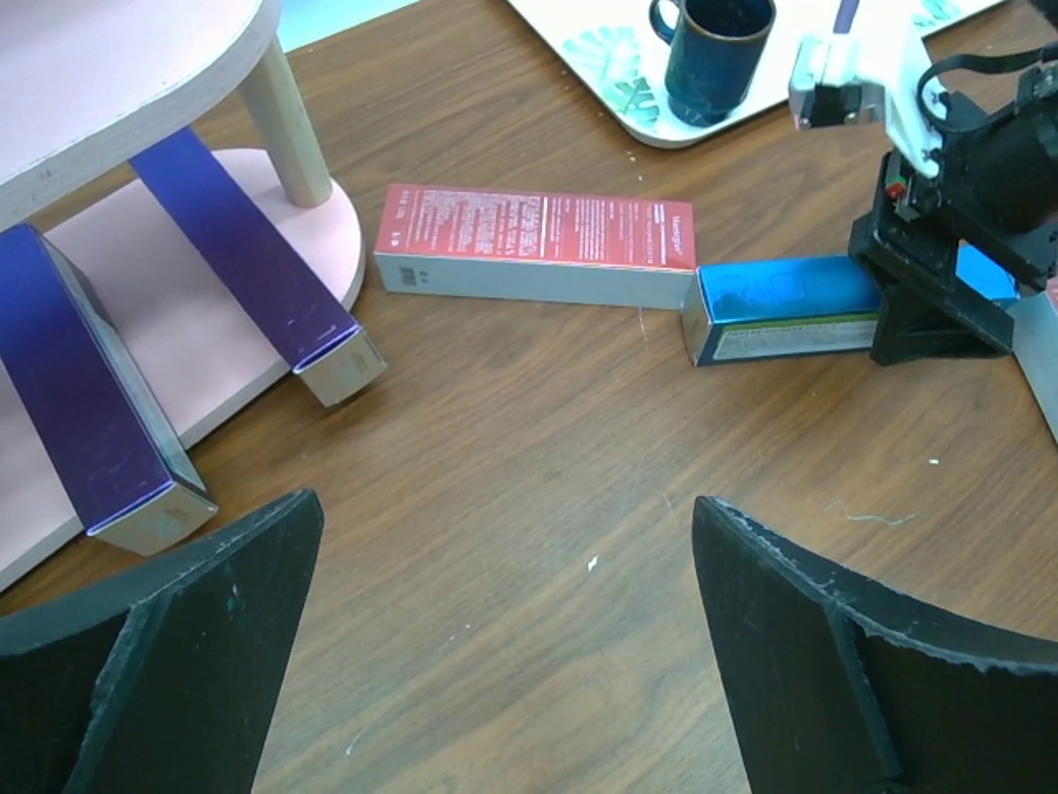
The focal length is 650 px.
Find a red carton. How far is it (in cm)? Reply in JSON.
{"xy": [538, 248], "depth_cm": 38.9}
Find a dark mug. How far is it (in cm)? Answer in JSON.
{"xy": [719, 50], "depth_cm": 42.0}
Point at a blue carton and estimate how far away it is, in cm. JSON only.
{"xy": [786, 311], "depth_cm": 36.4}
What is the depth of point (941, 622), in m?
0.078
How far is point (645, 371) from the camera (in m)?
0.400
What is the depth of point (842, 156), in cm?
48.4
